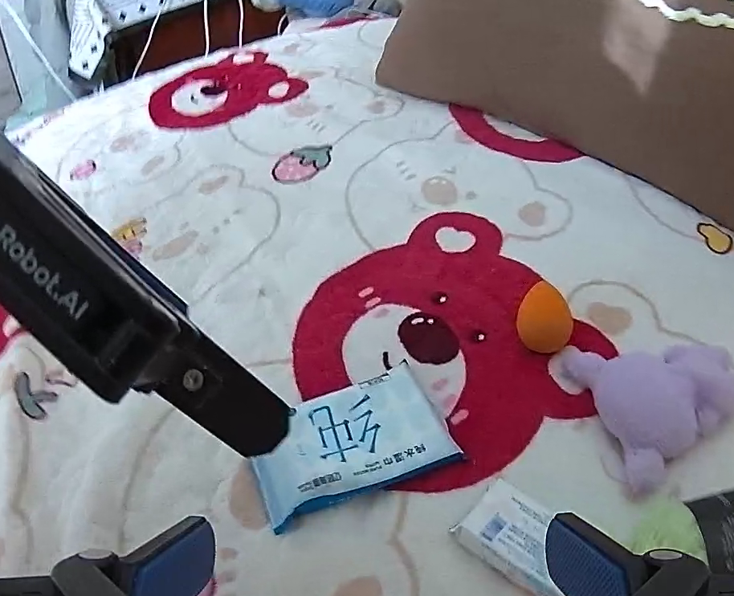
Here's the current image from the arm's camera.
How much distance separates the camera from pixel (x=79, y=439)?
37.9 cm
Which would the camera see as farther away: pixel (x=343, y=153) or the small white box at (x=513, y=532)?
pixel (x=343, y=153)
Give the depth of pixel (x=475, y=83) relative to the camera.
64.4 cm
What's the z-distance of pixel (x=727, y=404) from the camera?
31.9 cm
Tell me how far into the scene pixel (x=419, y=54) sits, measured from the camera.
69.7 cm
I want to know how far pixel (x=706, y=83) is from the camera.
41.7 cm
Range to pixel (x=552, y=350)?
39.6 cm
